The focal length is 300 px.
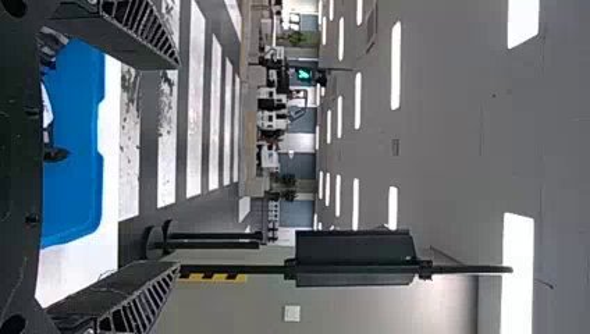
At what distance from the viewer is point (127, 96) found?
2014mm

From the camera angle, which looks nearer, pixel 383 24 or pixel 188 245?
pixel 188 245

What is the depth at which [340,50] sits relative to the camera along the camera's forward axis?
7.85 meters

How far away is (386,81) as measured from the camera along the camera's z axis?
15.387 ft

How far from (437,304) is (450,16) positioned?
2652 millimetres

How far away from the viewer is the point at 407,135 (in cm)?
385.2

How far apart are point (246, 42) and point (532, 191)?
19.619ft

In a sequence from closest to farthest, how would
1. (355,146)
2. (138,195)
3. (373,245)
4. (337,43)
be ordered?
(373,245)
(138,195)
(355,146)
(337,43)

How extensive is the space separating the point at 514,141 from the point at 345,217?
4961 millimetres

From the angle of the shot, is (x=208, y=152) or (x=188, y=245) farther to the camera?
(x=208, y=152)

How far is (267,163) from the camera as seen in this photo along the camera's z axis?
7972 millimetres

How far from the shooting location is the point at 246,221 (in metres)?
7.14

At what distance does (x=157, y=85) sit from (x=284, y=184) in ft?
23.72

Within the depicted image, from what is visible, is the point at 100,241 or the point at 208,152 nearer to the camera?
the point at 100,241

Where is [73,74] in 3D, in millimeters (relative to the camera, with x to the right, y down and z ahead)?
(-326, -133, 436)

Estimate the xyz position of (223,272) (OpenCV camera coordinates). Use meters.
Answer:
(-0.400, 0.592, 1.663)

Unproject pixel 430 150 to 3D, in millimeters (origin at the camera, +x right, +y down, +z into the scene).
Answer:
(1456, -156, 3239)

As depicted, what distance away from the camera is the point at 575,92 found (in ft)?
5.38

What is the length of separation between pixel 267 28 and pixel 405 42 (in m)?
5.28

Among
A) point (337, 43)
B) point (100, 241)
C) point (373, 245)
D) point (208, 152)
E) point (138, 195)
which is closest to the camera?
point (100, 241)

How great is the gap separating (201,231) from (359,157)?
3644 millimetres

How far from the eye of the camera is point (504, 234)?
6.903 ft

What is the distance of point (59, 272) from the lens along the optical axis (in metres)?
0.45
